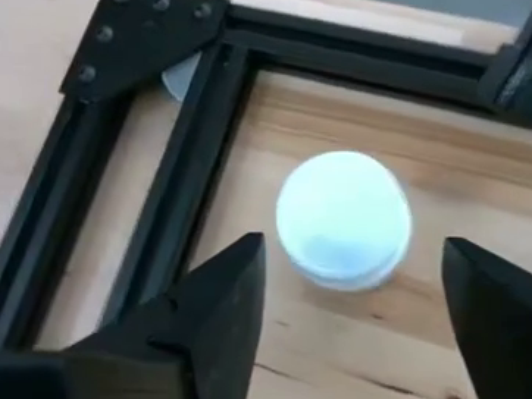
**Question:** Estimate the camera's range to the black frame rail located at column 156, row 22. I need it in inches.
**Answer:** 8.2 inches

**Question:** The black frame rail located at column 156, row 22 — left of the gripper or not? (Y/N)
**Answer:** Y

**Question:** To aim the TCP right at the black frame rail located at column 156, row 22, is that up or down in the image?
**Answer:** Up

